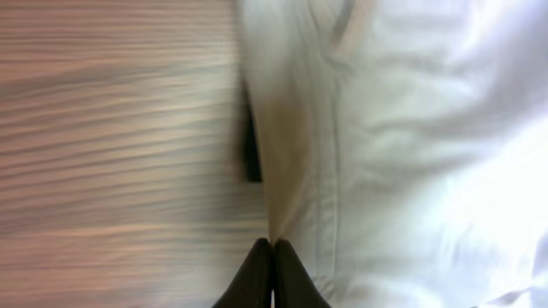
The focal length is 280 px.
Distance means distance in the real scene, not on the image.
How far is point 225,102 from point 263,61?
0.128 feet

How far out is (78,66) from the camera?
183 millimetres

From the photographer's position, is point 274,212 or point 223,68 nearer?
point 223,68

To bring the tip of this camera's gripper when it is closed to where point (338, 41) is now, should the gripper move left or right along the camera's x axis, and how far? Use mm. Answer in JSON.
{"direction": "right", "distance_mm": 45}

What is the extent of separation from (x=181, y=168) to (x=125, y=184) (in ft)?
0.139

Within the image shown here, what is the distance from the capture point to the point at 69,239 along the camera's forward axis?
204 millimetres

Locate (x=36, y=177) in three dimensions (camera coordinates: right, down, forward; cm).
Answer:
(-16.5, 1.7, 19.3)

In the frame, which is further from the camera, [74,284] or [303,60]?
[74,284]

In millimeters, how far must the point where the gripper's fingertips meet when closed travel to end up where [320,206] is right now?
121

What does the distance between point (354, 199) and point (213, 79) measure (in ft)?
0.446

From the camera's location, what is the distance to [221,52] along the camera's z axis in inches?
7.56

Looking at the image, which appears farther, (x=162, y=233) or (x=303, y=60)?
(x=162, y=233)

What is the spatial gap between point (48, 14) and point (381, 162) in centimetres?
24.5

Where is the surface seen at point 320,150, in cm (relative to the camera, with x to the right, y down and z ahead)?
(3.6, -0.2, 20.1)

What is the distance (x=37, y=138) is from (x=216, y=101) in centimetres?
12.4

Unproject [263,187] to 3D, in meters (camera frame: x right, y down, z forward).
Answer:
(-0.006, 0.027, 0.215)

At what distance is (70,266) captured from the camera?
20.9cm

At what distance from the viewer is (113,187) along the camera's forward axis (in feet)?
0.660

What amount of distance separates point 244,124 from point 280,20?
0.245 feet

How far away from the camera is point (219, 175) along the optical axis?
0.209m

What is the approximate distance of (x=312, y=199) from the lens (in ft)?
0.682

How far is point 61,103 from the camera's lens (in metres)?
0.186

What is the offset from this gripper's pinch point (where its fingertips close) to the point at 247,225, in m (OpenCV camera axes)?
(-0.019, 0.023, 0.125)

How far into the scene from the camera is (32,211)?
0.197 metres

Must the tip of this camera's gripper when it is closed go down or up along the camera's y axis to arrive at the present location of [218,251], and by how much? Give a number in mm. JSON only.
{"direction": "down", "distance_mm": 44}
